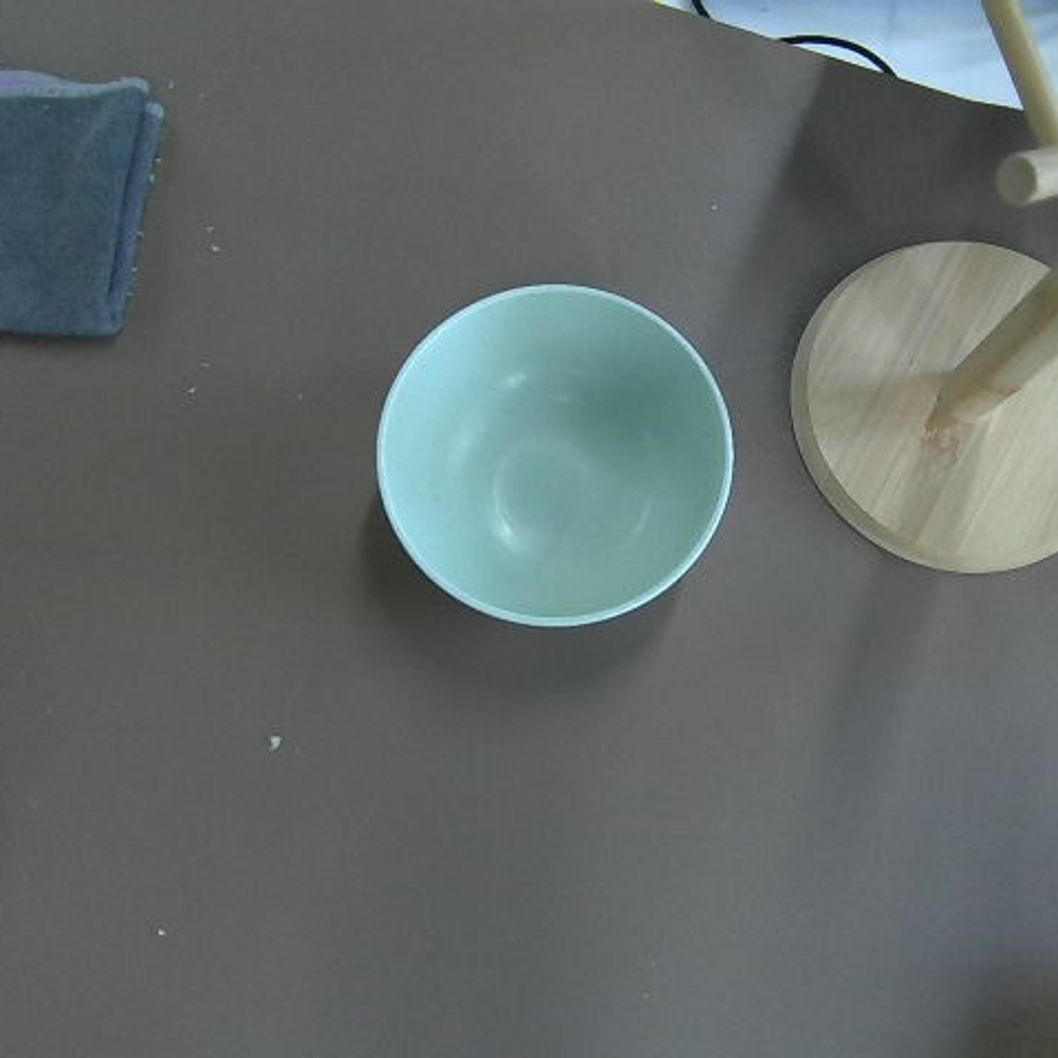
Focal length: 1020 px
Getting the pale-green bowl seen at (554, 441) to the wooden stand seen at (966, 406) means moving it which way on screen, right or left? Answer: right
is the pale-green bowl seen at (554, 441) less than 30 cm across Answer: yes
